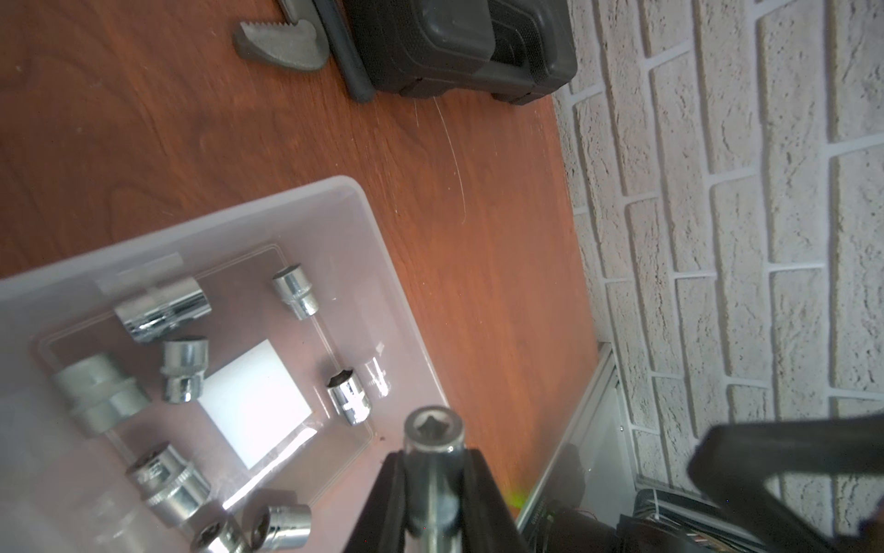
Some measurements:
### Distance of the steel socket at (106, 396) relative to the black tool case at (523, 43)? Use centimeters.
33.7 centimetres

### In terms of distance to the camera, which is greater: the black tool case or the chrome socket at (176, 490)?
the black tool case

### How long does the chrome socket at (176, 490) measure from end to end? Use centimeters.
3.0 centimetres

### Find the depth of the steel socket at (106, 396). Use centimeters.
10.8 centimetres

